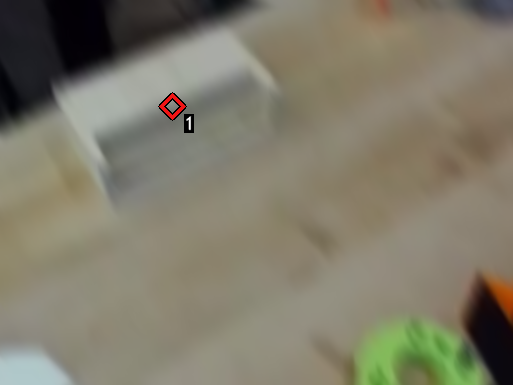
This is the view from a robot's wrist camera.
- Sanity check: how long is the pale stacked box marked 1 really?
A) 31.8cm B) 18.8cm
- B
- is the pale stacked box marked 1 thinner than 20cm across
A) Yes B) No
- A
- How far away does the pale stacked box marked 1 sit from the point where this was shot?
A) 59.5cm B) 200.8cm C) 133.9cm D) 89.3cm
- A
